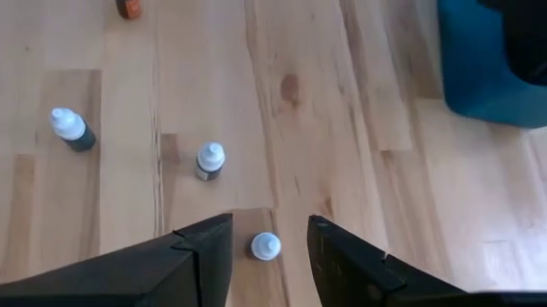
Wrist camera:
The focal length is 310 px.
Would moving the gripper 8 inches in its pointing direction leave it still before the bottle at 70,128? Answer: nope
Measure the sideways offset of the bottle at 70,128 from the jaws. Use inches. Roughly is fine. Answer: 5 left
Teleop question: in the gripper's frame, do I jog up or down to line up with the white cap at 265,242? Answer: down
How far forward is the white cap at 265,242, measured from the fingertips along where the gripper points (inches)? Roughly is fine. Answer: 3
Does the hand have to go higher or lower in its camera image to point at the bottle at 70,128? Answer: up
